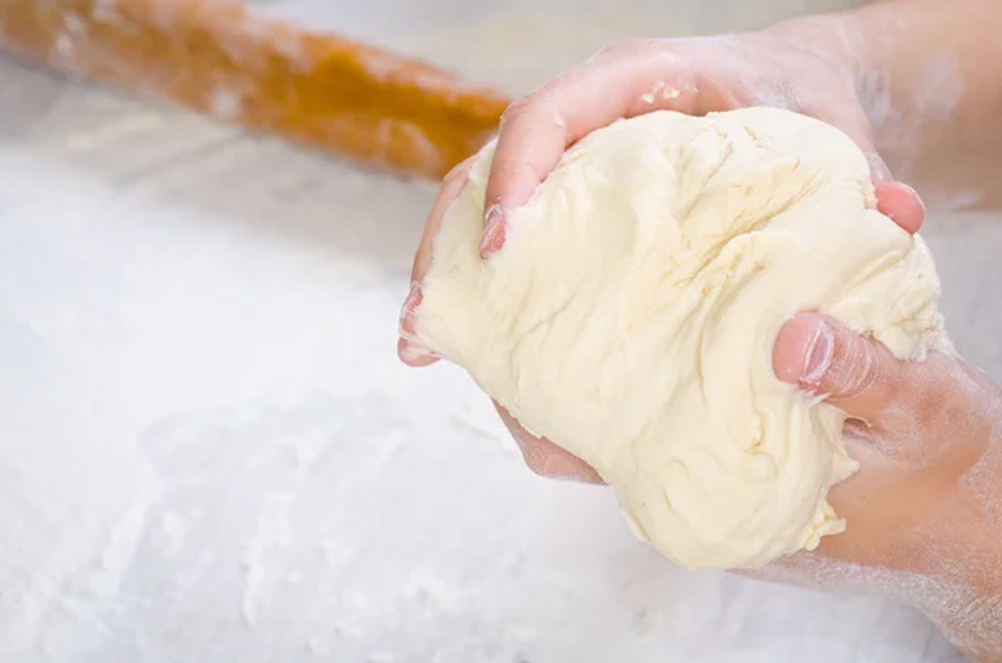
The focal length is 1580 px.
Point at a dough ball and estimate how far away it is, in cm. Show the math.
Location: (682, 319)
Endpoints: (431, 264), (947, 344)
Size in the image = √((947 - 431)² + (344 - 264)²) = 522 px
Real size ≈ 16.5 cm
Distance = focal length × real size / size in the image = 1580 × 16.5 / 522 = 49.9 cm
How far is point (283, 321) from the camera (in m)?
0.731
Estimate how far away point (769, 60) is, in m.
0.610
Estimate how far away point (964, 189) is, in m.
0.738
